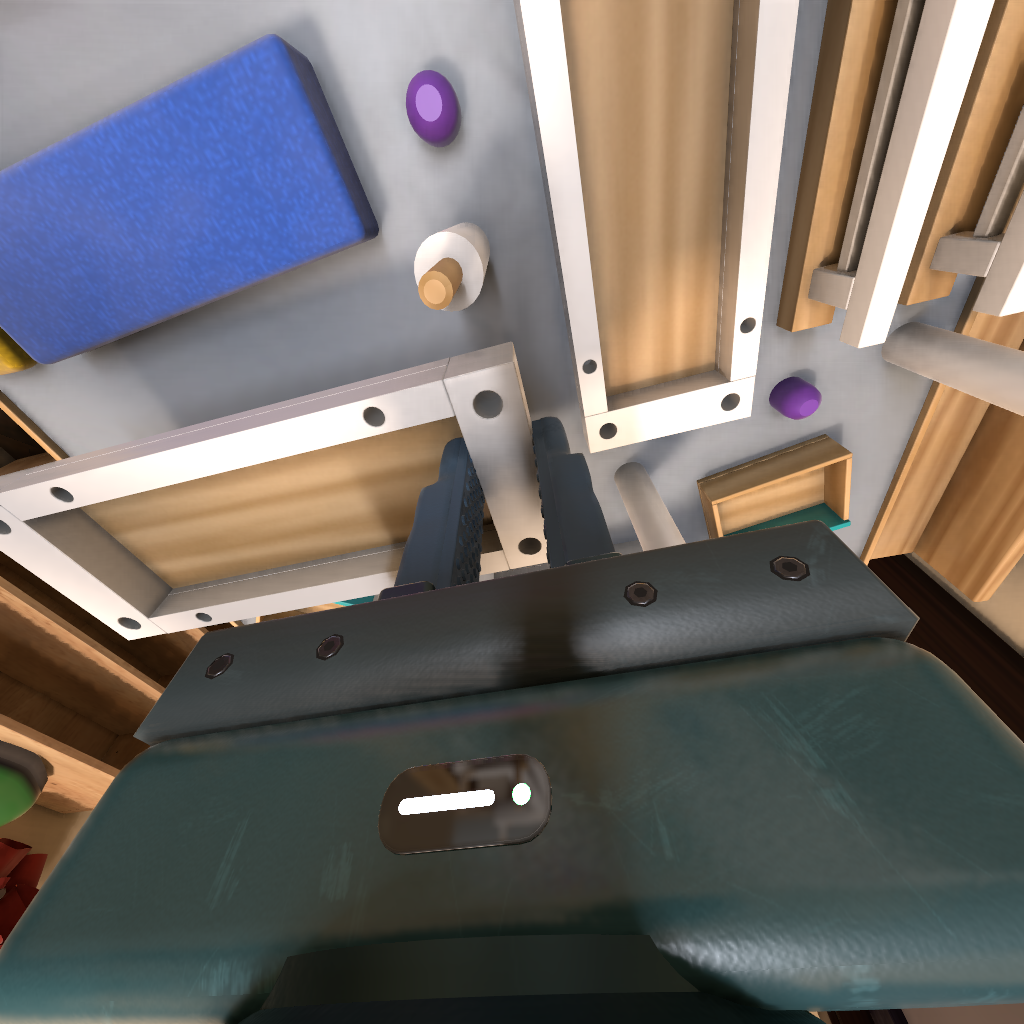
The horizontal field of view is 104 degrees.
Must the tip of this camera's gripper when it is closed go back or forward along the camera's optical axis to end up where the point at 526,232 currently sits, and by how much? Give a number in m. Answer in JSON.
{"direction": "forward", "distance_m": 0.025}

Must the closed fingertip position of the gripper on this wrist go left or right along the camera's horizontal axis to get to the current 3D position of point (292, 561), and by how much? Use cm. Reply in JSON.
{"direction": "left", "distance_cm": 10.2}

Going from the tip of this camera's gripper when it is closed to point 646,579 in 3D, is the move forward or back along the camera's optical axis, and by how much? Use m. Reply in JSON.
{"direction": "back", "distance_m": 0.090}

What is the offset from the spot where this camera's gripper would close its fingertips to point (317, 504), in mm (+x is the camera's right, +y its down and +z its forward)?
(-80, 20, 18)

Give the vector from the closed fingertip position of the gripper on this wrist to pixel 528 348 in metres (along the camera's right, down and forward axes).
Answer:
(0.010, -0.061, 0.055)

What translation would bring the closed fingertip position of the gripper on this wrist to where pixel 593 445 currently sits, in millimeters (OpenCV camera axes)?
(46, -13, 65)

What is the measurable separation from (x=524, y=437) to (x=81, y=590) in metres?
0.20

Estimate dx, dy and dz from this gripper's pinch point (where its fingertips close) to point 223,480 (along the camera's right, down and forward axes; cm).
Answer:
(-11.4, 1.0, 1.0)

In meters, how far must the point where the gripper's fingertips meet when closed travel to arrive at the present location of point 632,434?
0.09

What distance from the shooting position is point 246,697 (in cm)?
6.2

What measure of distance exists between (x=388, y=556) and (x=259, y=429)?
72 mm

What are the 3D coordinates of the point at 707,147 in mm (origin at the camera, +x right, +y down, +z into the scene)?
(77, -143, 157)

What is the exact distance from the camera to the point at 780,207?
0.17 metres

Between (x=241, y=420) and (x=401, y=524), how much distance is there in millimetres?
70

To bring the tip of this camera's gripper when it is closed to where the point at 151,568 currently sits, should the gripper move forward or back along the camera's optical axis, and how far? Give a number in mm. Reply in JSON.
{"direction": "forward", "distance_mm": 39}

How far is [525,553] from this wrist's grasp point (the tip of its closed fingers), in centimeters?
4.3

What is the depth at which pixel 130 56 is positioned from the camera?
0.14m

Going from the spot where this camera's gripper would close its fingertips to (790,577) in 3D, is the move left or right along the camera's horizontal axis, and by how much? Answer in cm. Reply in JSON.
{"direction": "right", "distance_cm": 4.0}

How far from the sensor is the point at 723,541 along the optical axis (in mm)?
63

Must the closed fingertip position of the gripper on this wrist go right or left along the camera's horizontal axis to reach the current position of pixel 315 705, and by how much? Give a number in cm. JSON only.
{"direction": "left", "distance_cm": 2.7}
